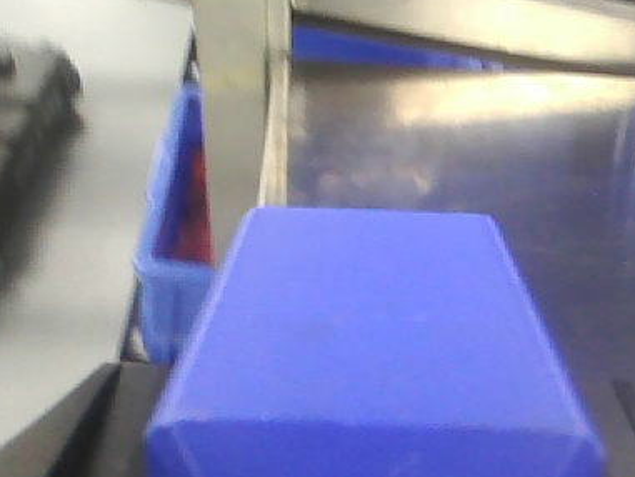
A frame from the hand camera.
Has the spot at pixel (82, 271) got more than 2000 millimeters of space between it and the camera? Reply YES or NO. NO
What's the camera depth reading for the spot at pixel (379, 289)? About 107 millimeters
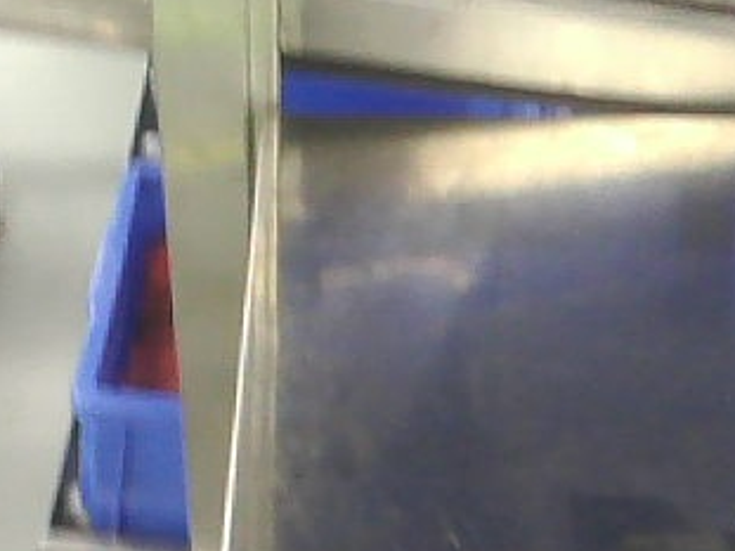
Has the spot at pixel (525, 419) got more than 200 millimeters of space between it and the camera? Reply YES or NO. YES
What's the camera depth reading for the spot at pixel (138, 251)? About 985 millimeters
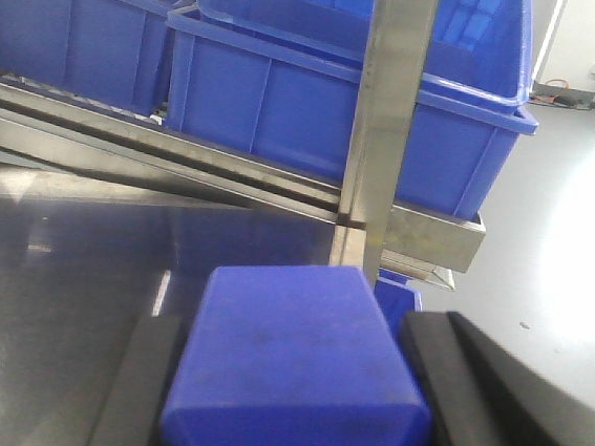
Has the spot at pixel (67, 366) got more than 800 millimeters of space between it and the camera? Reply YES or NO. NO
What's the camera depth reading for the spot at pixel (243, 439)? About 79 millimeters
